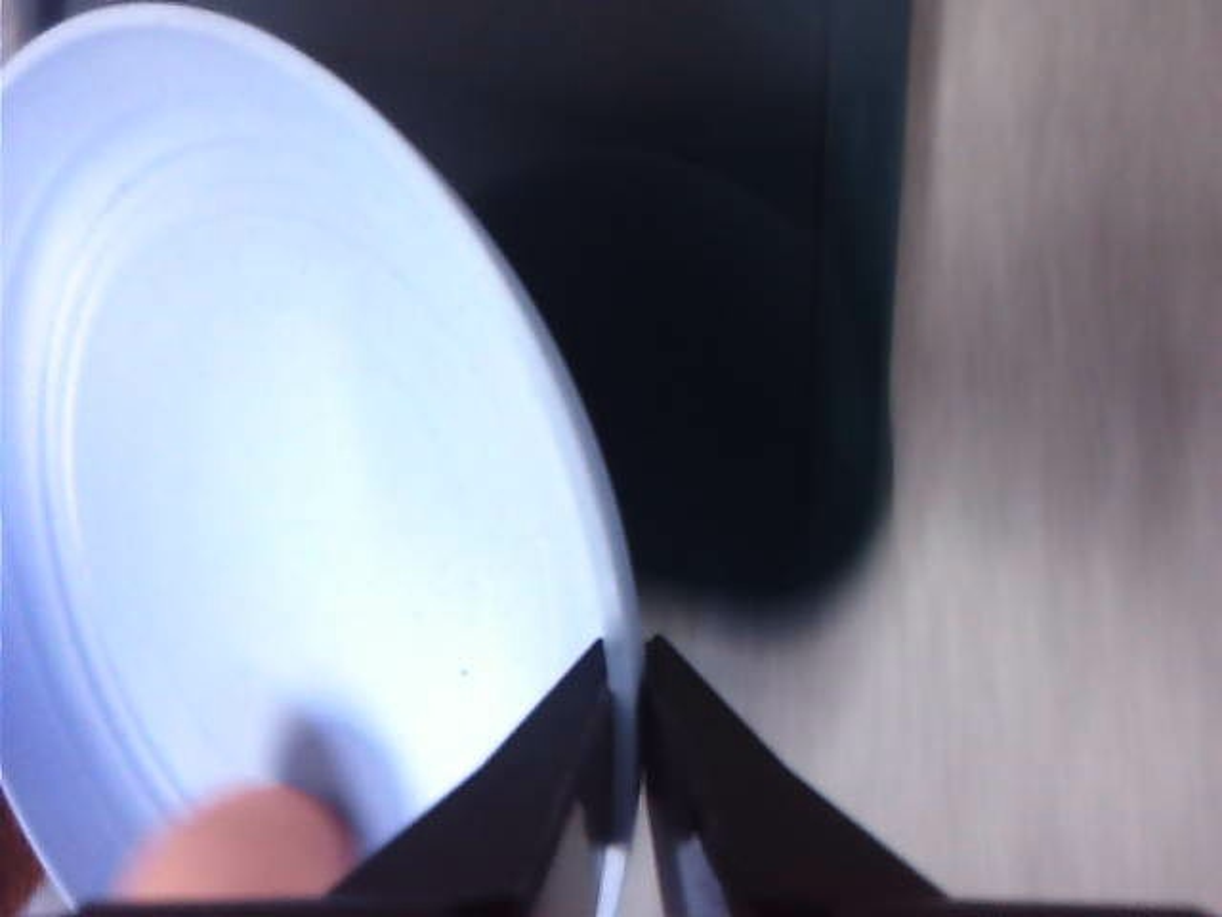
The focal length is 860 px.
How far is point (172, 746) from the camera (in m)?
0.190
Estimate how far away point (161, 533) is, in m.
0.185
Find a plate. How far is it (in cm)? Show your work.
Location: (316, 545)
Edges: (319, 67), (319, 791)
Size in pixels = 791 - 67 = 724 px
True size ≈ 12.8 cm
Distance = focal length * true size / size in pixels = 860 * 12.8 / 724 = 15.2 cm
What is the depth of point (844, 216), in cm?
14.5
